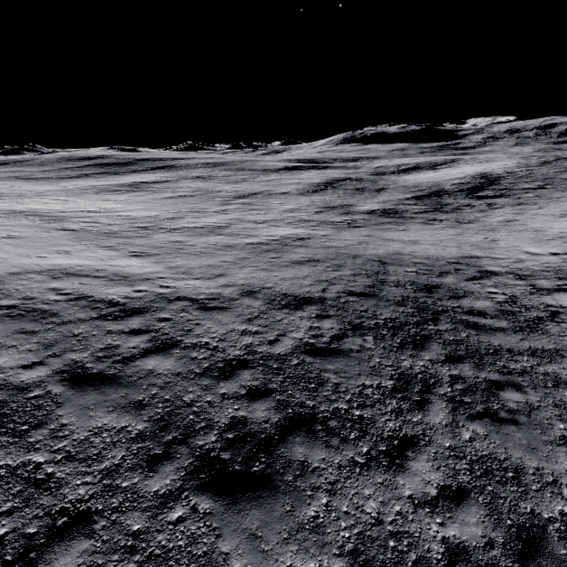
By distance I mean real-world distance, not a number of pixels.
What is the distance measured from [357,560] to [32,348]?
844 centimetres

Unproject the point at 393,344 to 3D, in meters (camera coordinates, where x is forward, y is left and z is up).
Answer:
(8.93, -3.40, -1.88)

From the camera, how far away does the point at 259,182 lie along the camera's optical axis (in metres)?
42.8

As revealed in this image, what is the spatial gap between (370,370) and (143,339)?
638 cm

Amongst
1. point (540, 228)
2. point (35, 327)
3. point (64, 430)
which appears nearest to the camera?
point (64, 430)

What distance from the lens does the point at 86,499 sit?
15.0ft

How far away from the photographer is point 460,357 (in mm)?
8515

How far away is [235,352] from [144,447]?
3057 mm

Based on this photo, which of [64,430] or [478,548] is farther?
[64,430]

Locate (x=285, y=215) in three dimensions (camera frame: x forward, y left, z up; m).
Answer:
(23.91, -0.19, 5.67)

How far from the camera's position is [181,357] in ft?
24.9

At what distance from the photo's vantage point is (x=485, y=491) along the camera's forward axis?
525 centimetres

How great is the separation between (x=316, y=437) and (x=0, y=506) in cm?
520

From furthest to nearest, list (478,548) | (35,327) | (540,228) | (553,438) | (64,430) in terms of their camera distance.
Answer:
(540,228) > (35,327) > (553,438) > (64,430) > (478,548)

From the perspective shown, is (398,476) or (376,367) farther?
(376,367)

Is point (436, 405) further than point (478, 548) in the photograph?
Yes

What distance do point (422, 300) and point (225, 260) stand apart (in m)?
8.98

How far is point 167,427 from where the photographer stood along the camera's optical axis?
586cm

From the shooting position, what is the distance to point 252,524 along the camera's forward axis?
15.1ft

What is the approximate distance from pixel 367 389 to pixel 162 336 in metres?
5.85

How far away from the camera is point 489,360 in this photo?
8411 mm

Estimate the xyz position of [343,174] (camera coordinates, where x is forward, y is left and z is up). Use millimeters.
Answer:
(49142, -10246, 18589)

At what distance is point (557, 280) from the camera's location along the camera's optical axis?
43.0 feet
